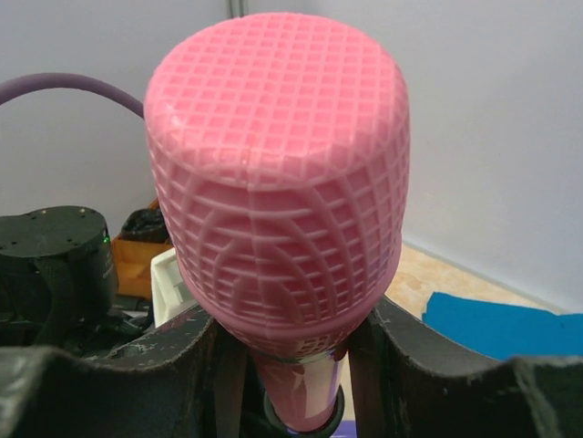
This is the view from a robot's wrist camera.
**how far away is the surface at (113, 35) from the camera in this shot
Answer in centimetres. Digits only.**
66.0

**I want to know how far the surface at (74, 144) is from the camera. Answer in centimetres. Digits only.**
67.6

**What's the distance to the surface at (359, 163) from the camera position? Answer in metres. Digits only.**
0.054

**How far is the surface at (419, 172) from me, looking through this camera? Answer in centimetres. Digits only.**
66.1

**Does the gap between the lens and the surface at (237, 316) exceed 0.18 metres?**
no

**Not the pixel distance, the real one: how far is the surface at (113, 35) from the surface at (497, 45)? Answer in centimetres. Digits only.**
59.1

